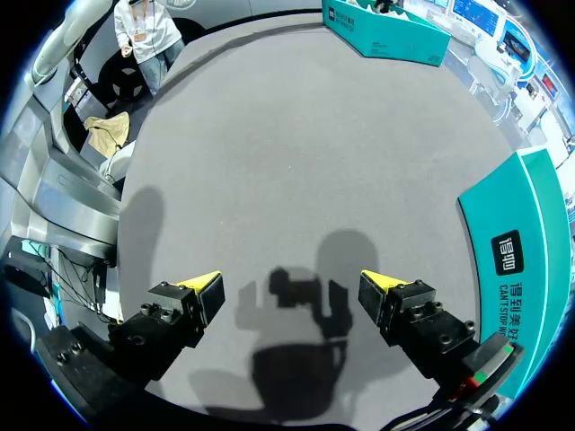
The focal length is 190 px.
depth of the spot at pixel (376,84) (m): 0.309
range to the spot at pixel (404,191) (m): 0.229
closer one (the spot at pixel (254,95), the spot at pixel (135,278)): spot at pixel (135,278)
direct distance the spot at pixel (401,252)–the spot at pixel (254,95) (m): 0.368
